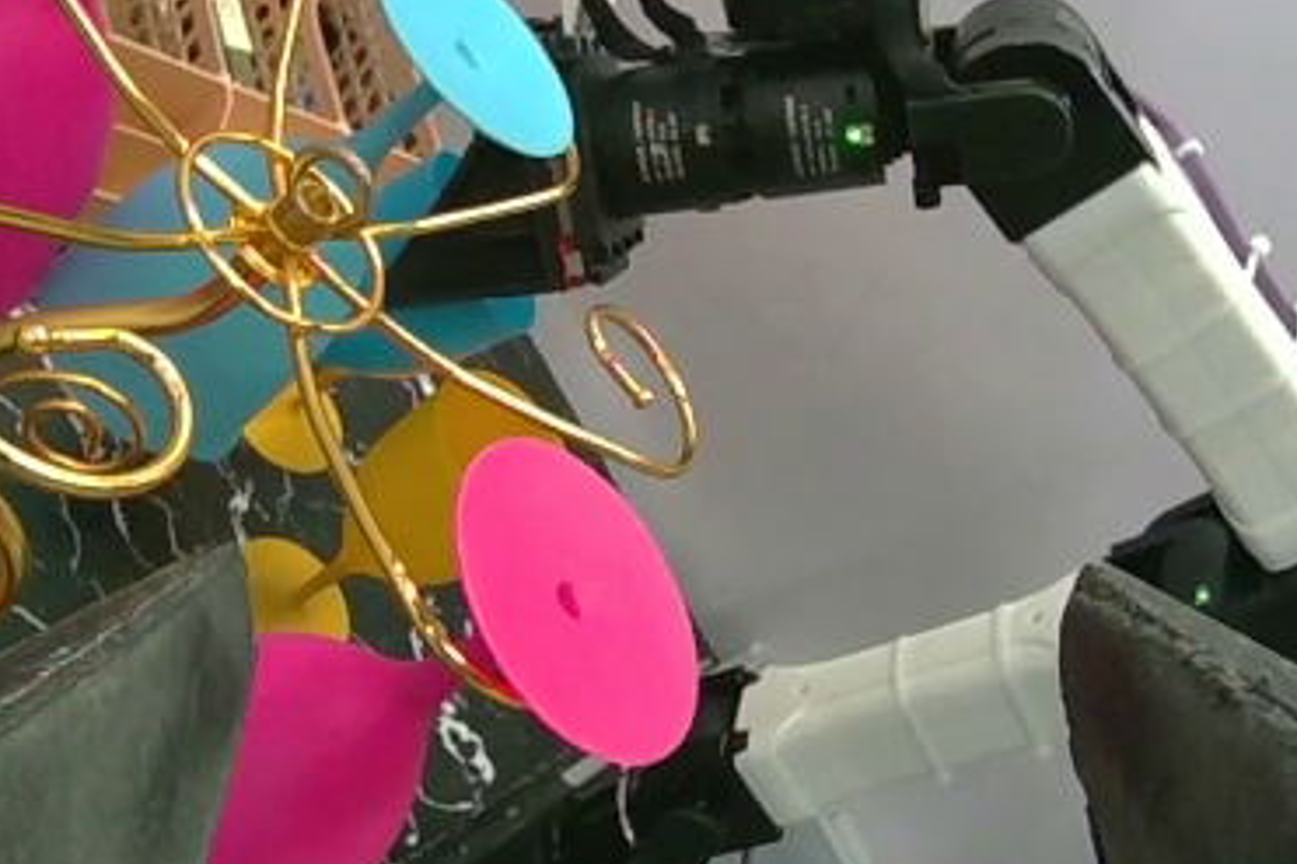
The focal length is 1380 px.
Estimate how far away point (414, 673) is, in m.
0.32
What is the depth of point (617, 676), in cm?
28.8
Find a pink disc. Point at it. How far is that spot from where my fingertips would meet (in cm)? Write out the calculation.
Where the fingertips would meet: pixel (649, 594), depth ~ 14.9 cm
Pink disc: pixel (571, 585), depth ~ 29.5 cm
Ahead = object depth - fingertip depth = 29.5 - 14.9 = 14.6 cm
Right of the fingertips ~ -1.9 cm
Down from the fingertips ~ 1.7 cm
Straight-line distance = sqrt(ahead**2 + right**2 + down**2) = sqrt(14.6**2 + (-1.9)**2 + 1.7**2) = 14.8 cm
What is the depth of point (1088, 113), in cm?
45.9
